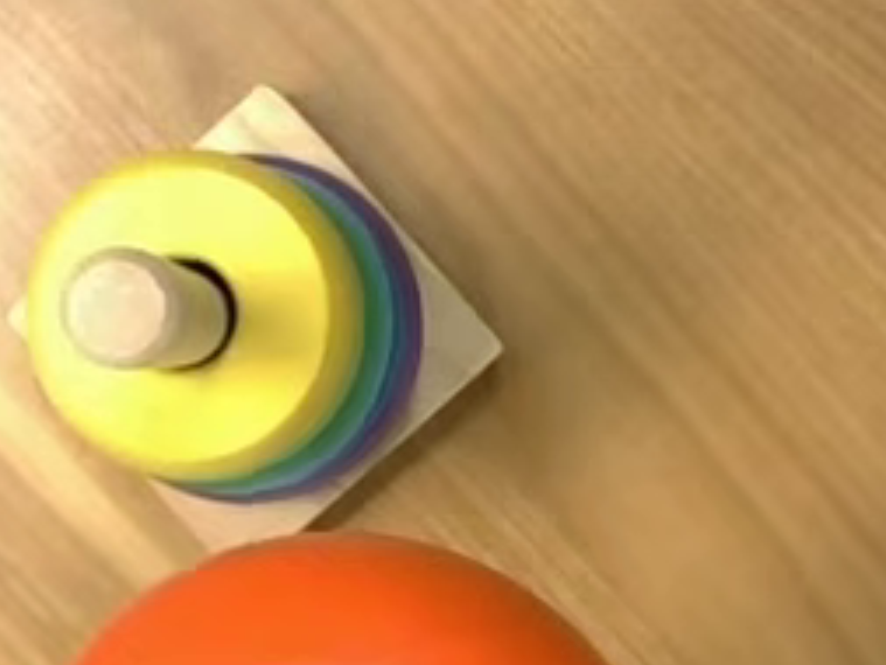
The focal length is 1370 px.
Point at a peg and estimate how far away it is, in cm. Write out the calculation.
Position in the image: (148, 306)
Endpoints: (145, 253), (145, 369)
Size in pixels = 369 - 253 = 116 px
Actual size ~ 1.3 cm
Distance = focal length * actual size / size in pixels = 1370 * 1.3 / 116 = 15.4 cm
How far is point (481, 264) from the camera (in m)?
0.34
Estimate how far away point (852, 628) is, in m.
0.34
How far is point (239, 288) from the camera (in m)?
0.20
